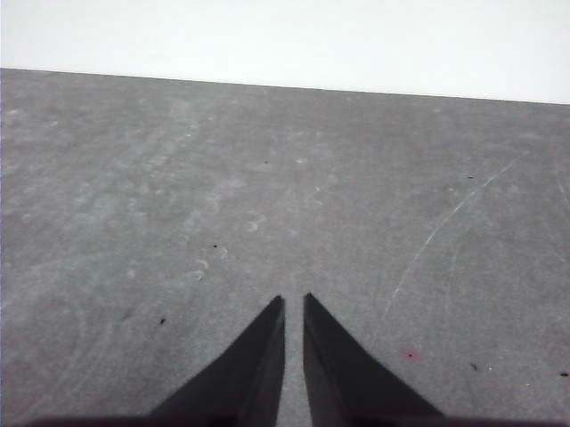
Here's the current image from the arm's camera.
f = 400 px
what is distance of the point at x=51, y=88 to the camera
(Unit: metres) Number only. 0.649
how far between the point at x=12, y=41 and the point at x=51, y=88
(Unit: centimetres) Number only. 15.0
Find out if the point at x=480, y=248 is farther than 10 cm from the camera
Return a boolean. True
